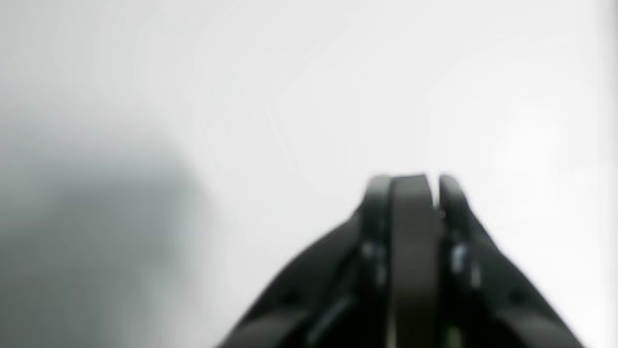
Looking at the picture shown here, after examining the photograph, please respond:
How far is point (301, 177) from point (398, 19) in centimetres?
6.5

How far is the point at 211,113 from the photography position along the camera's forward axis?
0.204 meters

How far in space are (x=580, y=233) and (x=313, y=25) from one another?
0.380 feet

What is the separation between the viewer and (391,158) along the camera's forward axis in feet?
0.630

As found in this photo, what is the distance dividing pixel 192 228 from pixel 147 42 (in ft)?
0.220

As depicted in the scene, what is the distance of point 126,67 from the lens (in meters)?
0.211

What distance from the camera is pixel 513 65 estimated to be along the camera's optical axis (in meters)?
0.193

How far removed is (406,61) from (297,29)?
39 millimetres

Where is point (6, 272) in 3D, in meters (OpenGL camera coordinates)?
(-0.095, -0.032, -0.199)

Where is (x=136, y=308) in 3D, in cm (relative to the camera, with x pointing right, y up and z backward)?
(-5.4, -4.3, -19.2)

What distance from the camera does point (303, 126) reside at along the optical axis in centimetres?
19.9

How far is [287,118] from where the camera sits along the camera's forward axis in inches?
7.88

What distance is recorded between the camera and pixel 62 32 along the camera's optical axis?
0.216 meters

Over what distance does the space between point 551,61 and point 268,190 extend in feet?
0.351

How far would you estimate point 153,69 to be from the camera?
20.9cm

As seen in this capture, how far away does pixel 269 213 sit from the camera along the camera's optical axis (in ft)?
0.635

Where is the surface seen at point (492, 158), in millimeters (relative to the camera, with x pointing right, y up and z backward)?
(62, 5, -187)

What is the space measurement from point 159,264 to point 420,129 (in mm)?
97
